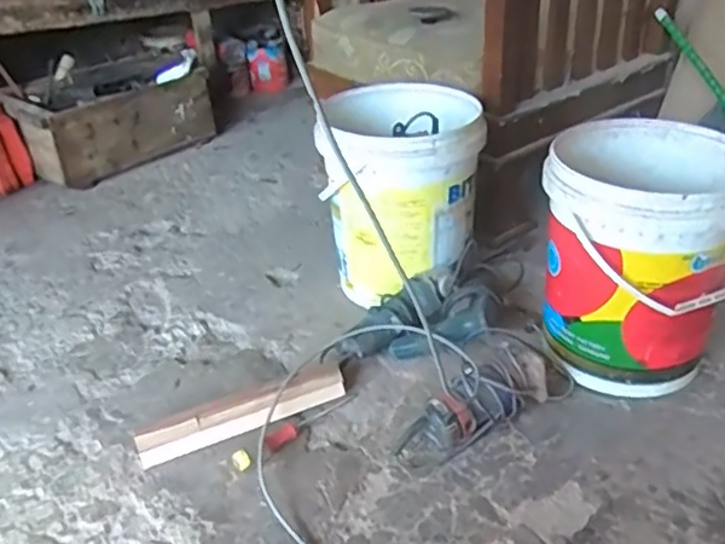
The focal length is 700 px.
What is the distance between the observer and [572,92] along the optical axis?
5.041 ft

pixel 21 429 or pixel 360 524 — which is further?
pixel 21 429

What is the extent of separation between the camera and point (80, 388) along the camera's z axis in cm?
123.4

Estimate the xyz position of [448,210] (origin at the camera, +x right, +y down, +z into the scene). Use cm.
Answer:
(15.7, -11.1, 126.8)

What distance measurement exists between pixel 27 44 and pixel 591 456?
1841mm

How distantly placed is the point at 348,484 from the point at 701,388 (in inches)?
23.54

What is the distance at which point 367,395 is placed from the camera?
3.820ft

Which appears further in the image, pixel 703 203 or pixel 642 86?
pixel 642 86

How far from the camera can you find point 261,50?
2.542 m

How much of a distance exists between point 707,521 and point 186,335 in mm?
928

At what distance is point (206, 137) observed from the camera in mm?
2141

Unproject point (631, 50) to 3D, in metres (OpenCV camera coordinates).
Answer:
(0.665, -0.548, 1.704)

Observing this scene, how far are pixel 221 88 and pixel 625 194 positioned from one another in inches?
73.55

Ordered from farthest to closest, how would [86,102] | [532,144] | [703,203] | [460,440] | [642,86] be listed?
[86,102]
[642,86]
[532,144]
[460,440]
[703,203]

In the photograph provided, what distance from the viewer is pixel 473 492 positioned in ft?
3.223

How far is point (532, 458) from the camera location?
1028 millimetres

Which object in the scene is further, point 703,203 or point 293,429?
point 293,429

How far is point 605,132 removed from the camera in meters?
1.168

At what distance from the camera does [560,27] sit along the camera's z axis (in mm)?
1511

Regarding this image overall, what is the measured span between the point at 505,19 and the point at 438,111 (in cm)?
22.5

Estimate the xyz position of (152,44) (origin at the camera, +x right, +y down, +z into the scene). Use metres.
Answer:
(-0.703, -0.766, 2.405)

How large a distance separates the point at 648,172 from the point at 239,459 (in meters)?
0.797

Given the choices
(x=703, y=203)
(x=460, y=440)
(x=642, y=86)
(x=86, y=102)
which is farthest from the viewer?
(x=86, y=102)
